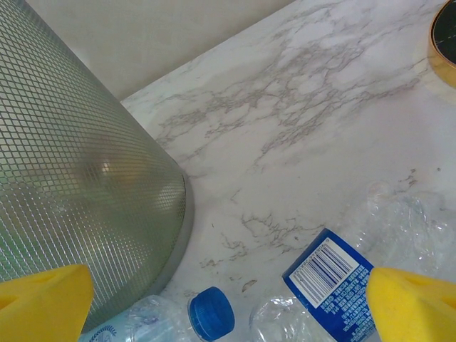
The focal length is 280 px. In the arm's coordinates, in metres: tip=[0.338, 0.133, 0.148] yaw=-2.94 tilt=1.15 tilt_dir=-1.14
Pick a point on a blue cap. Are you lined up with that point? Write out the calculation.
Blue cap: at (211, 313)
Spot straight below the gripper: (301, 323)
Offset right in the picture ~ -0.062 m
Offset up in the picture ~ 0.013 m
Picture right, in the arm's axes = (cos(yaw), sin(yaw)) = (cos(-2.94), sin(-2.94)) = (-0.980, -0.200)
Picture up, in the arm's axes = (-sin(yaw), cos(yaw)) = (0.200, -0.980)
Move = offset right * picture right + offset up * picture up = -0.062 * (-0.980, -0.200) + 0.013 * (0.200, -0.980) = (0.063, 0.000) m
New position = tip + move = (0.338, 0.133) + (0.063, 0.000) = (0.401, 0.133) m
Distance to move = sqrt(0.063**2 + 0.000**2) = 0.063 m
Lined up (within 0.02 m)? 0.063 >= 0.02, so no
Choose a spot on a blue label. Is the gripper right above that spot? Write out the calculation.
Blue label: at (326, 278)
Spot straight below the gripper: (301, 323)
Offset right in the picture ~ 0.018 m
Offset up in the picture ~ 0.020 m
Picture right, in the arm's axes = (cos(yaw), sin(yaw)) = (cos(-2.94), sin(-2.94)) = (-0.980, -0.200)
Picture up, in the arm's axes = (-sin(yaw), cos(yaw)) = (0.200, -0.980)
Move = offset right * picture right + offset up * picture up = 0.018 * (-0.980, -0.200) + 0.020 * (0.200, -0.980) = (-0.014, -0.023) m
New position = tip + move = (0.338, 0.133) + (-0.014, -0.023) = (0.324, 0.110) m
Distance to move = sqrt((-0.014)**2 + (-0.023)**2) = 0.027 m
Lined up (within 0.02 m)? 0.027 >= 0.02, so no
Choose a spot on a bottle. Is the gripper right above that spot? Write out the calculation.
Bottle: at (154, 320)
Spot straight below the gripper: (301, 323)
Offset right in the picture ~ -0.105 m
Offset up in the picture ~ 0.011 m
Picture right, in the arm's axes = (cos(yaw), sin(yaw)) = (cos(-2.94), sin(-2.94)) = (-0.980, -0.200)
Picture up, in the arm's axes = (-sin(yaw), cos(yaw)) = (0.200, -0.980)
Move = offset right * picture right + offset up * picture up = -0.105 * (-0.980, -0.200) + 0.011 * (0.200, -0.980) = (0.105, 0.010) m
New position = tip + move = (0.338, 0.133) + (0.105, 0.010) = (0.443, 0.143) m
Distance to move = sqrt(0.105**2 + 0.010**2) = 0.105 m
Lined up (within 0.02 m)? 0.105 >= 0.02, so no
